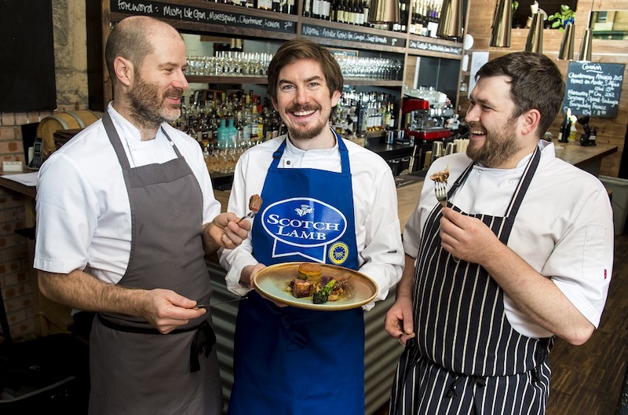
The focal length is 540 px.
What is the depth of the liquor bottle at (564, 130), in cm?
742.2
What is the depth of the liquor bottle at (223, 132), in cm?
482.8
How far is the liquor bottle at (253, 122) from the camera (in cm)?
518.0
